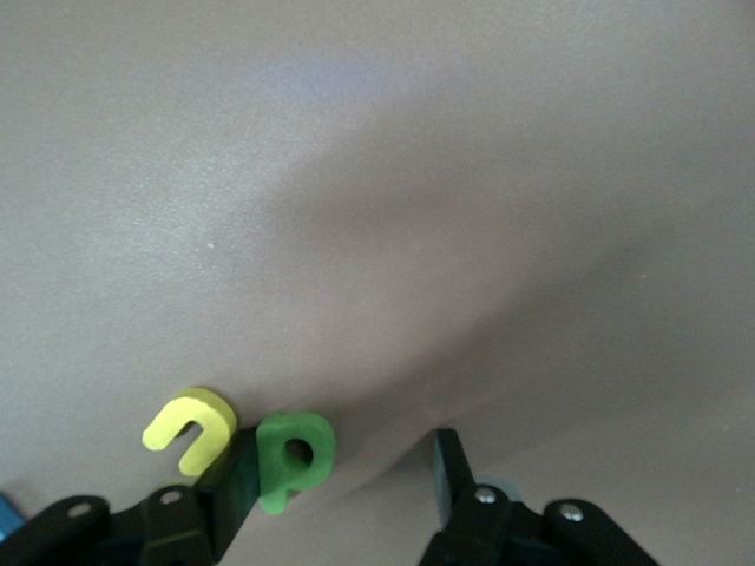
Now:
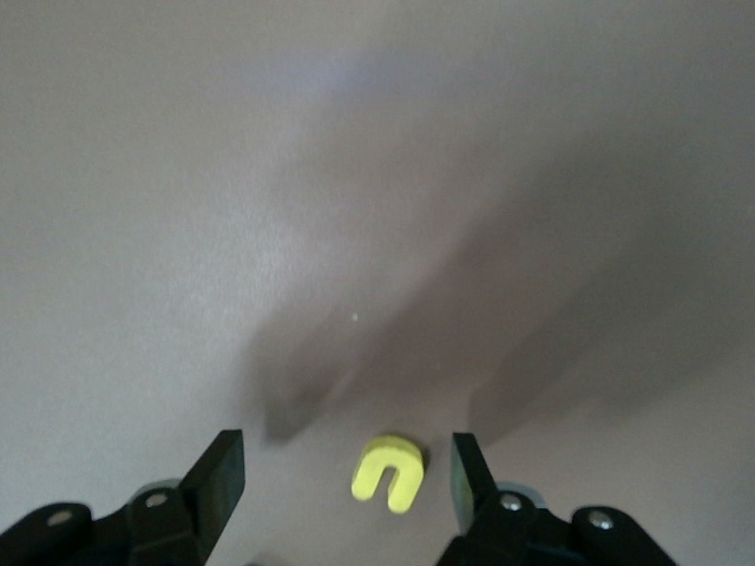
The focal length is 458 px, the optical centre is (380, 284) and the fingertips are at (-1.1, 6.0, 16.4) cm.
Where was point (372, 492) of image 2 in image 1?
[165, 444]
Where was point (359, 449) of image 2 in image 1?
[167, 395]
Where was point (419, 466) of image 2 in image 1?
[224, 430]
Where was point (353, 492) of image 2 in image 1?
[143, 440]
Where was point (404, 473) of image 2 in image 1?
[207, 431]
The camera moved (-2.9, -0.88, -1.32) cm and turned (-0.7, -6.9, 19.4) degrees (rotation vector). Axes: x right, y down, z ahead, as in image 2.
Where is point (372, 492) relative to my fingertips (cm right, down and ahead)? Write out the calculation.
Match in image 1: (165, 444)
Lens distortion: small
Without the rotation = (165, 444) rotated by (0.7, 6.9, -19.4) degrees = (289, 482)
Shift in x = 289 - 372 = -83 px
Pixels from centre = 289 - 380 = -91 px
Depth = (focal length · move right - pixels from centre · move ahead) / shift = (458 · (-2.9) - (-91) · (-1.32)) / (-83) = (-1328.2 - 120.12) / (-83) = -1448.32 / (-83) = 17.4 cm
Right of the camera = (x - centre x) · depth / focal length = (372 - 380) · 17.4 / 458 = -0.3 cm
Down from the camera = (y - centre y) · depth / focal length = (492 - 284) · 17.4 / 458 = 7.9 cm
From the fingertips = (right, down, depth) - fingertips = (-0.3, 7.9, 17.4) - (-1.1, 6.0, 16.4) = (0.8, 1.9, 1.0) cm
Between the fingers? no
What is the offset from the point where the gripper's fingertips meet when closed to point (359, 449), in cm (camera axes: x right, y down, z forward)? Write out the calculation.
Match in image 1: (167, 395)
Lens distortion: small
Without the rotation = (167, 395) rotated by (0.7, 6.9, -19.4) degrees = (275, 437)
Shift in x = 275 - 359 = -84 px
Pixels from centre = 275 - 380 = -105 px
Depth = (focal length · move right - pixels from centre · move ahead) / shift = (458 · (-2.9) - (-105) · (-1.32)) / (-84) = (-1328.2 - 138.6) / (-84) = -1466.8 / (-84) = 17.5 cm
Right of the camera = (x - centre x) · depth / focal length = (359 - 380) · 17.5 / 458 = -0.8 cm
Down from the camera = (y - centre y) · depth / focal length = (449 - 284) · 17.5 / 458 = 6.3 cm
From the fingertips = (right, down, depth) - fingertips = (-0.8, 6.3, 17.5) - (-1.1, 6.0, 16.4) = (0.3, 0.3, 1.1) cm
Between the fingers? maybe
